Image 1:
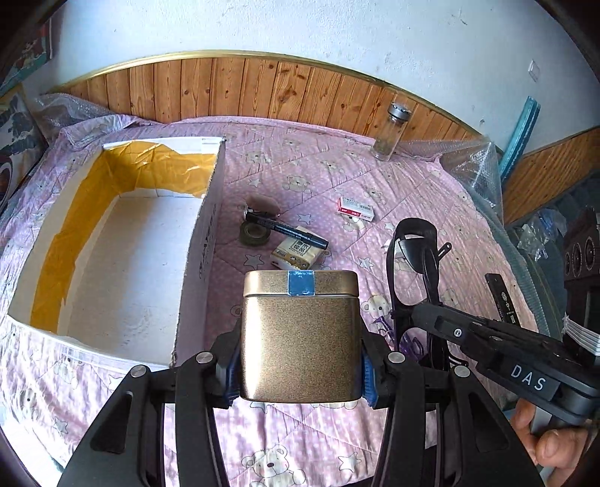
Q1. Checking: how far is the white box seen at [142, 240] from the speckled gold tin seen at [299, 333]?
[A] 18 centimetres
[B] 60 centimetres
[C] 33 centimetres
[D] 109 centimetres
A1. [C] 33 centimetres

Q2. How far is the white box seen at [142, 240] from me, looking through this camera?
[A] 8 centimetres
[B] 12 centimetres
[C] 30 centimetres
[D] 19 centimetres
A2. [C] 30 centimetres

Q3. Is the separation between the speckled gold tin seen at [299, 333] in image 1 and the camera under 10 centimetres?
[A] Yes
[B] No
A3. [A] Yes

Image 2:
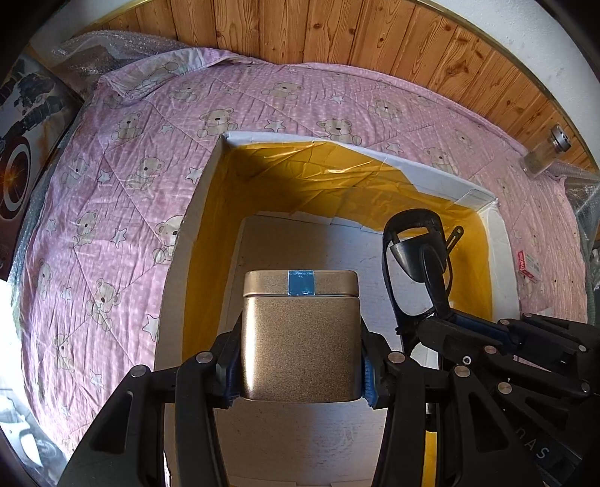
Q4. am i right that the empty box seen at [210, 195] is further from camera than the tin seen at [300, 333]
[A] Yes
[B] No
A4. [A] Yes

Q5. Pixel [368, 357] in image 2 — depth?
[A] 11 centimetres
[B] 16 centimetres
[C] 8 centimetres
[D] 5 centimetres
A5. [C] 8 centimetres

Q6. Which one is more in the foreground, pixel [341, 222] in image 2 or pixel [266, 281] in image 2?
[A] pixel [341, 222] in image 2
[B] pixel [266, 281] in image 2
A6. [B] pixel [266, 281] in image 2

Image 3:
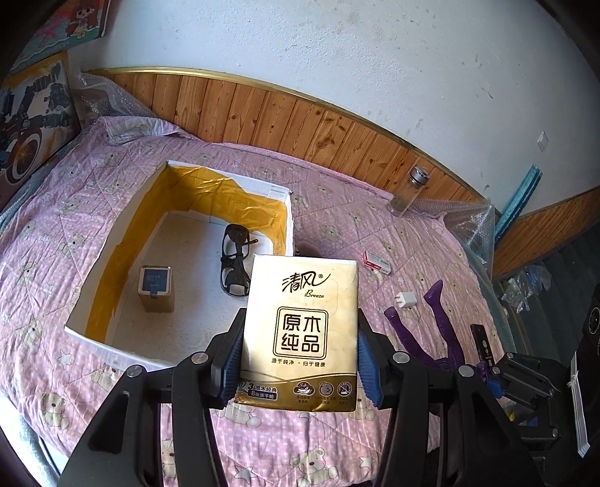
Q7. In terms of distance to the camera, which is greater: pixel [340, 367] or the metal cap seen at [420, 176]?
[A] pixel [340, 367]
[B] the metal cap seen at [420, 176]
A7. [B] the metal cap seen at [420, 176]

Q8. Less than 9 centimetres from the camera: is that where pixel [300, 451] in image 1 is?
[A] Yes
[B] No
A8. [B] No

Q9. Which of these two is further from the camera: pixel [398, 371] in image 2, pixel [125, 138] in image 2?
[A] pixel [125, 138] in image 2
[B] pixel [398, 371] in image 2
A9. [A] pixel [125, 138] in image 2

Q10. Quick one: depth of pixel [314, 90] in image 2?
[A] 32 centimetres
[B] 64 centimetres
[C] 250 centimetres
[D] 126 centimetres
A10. [A] 32 centimetres

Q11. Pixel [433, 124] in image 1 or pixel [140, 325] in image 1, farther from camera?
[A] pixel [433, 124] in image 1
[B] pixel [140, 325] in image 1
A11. [A] pixel [433, 124] in image 1

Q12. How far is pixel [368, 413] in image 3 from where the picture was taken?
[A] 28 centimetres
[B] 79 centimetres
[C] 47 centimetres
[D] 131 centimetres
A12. [A] 28 centimetres

